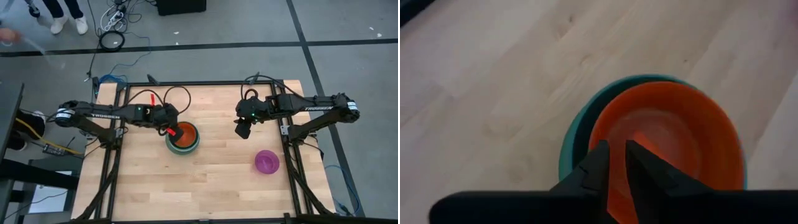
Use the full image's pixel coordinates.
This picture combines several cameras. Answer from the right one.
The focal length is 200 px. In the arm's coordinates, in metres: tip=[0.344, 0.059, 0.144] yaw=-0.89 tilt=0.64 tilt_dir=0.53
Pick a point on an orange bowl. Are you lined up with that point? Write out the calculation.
Orange bowl: at (667, 134)
Spot straight below the gripper: (595, 162)
Offset right in the picture ≈ 0.060 m
Offset up in the picture ≈ 0.021 m
Picture right, in the arm's axes = (cos(yaw), sin(yaw)) = (cos(-0.89), sin(-0.89)) = (0.629, -0.777)
Picture up, in the arm's axes = (-sin(yaw), cos(yaw)) = (0.777, 0.629)
Move = offset right × picture right + offset up × picture up = 0.060 × (0.629, -0.777) + 0.021 × (0.777, 0.629) = (0.054, -0.033) m
Target = tip + move = (0.344, 0.059) + (0.054, -0.033) = (0.398, 0.026) m
Distance to move = √(0.054² + (-0.033)²) = 0.063 m
Lined up (within 0.02 m)? 0.063 ≥ 0.02, so no
